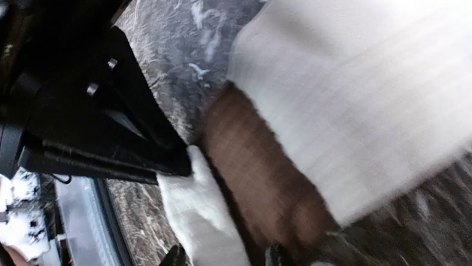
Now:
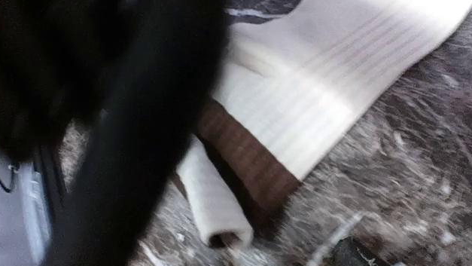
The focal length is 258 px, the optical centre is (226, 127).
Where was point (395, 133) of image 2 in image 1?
[419, 194]
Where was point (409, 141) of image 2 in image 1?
[437, 209]
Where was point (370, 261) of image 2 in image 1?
on the gripper
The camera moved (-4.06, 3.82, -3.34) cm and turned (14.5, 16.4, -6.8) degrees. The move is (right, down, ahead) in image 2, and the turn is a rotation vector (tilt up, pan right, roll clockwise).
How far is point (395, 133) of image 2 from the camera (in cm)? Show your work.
In image 1: (419, 194)
Lens distortion: too large to triangulate
Depth by eye ≈ 9.8 cm
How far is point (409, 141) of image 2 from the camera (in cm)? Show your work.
In image 1: (437, 209)
Lens distortion: too large to triangulate
Depth by eye ≈ 9.4 cm
